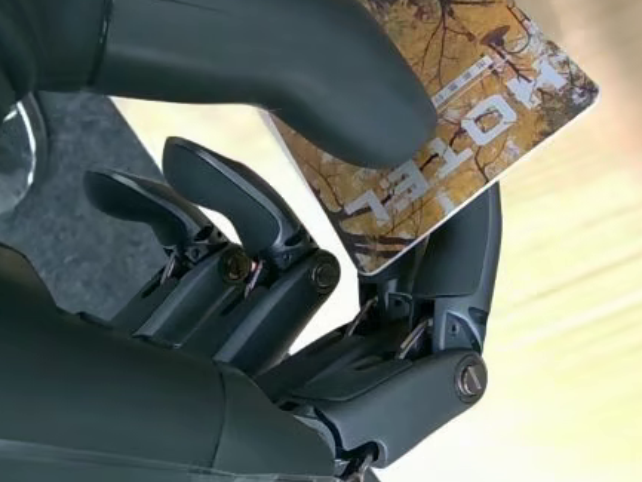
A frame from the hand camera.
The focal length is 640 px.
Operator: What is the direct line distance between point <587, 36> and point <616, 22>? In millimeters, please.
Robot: It comes to 11 mm.
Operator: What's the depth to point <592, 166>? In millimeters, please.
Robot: 233 mm.
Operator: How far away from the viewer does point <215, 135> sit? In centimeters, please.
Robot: 26.0 cm or so.
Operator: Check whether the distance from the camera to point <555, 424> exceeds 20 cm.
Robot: Yes.
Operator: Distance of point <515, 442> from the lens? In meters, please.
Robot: Maybe 0.285 m.
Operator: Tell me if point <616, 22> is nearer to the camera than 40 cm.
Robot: Yes.
